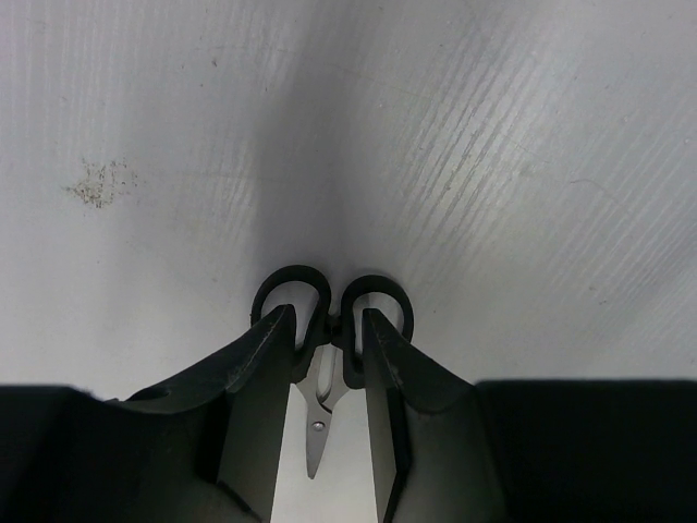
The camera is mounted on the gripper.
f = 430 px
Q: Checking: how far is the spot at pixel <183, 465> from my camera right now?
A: ~0.056 m.
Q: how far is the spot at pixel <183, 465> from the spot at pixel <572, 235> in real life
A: ~0.134 m.
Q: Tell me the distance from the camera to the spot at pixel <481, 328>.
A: ~0.160 m.
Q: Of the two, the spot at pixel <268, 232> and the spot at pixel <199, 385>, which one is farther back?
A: The spot at pixel <268, 232>.
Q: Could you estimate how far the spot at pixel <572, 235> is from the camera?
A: ~0.141 m.
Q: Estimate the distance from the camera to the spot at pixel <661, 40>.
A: ~0.112 m.
